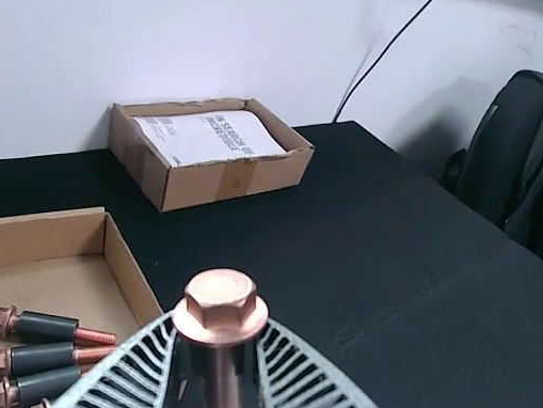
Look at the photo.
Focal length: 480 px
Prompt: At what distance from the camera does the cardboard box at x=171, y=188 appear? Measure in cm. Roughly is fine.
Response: Roughly 46 cm

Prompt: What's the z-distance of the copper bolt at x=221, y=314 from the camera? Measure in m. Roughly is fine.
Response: Roughly 0.11 m

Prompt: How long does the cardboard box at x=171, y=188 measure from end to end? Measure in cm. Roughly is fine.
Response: Roughly 22 cm

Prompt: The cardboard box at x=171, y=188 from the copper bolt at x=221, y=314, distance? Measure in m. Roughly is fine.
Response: Roughly 0.37 m

